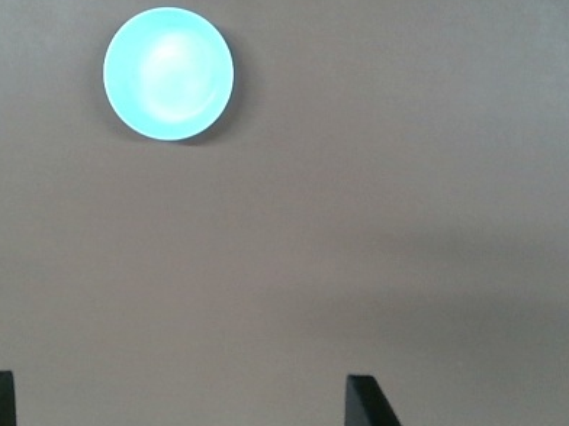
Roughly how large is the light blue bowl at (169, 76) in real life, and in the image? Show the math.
Physical span ≈ 12.2 cm
Edge pixels: (168, 7), (168, 139)
Span in pixels = 139 − 7 = 132 px
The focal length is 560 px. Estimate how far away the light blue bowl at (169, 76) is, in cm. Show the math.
Distance from the camera = focal length × physical span / span in pixels = 560 × 12.2 / 132 = 51.8 cm
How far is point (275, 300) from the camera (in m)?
0.575
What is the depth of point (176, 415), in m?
0.598
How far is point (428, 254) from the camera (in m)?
0.562
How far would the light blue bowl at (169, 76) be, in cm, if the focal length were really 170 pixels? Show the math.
Distance from the camera = focal length × physical span / span in pixels = 170 × 12.2 / 132 = 15.7 cm
